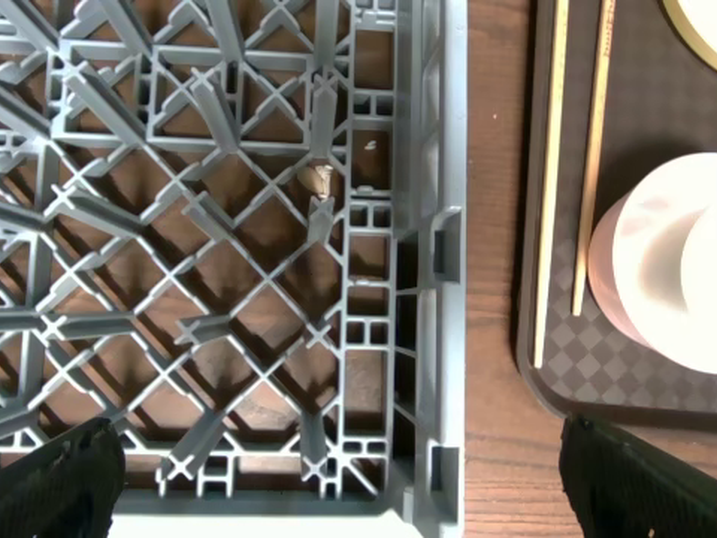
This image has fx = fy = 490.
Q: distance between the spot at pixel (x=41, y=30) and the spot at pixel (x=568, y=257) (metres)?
Close to 0.333 m.
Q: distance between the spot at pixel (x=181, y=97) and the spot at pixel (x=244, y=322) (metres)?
Close to 0.136 m.
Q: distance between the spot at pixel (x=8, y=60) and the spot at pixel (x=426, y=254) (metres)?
Close to 0.272 m.
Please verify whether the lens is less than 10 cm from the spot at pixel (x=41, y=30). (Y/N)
N
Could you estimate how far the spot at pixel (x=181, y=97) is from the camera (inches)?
The depth is 11.0 in.
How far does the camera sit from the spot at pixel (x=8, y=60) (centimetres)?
Close to 27.7 cm.
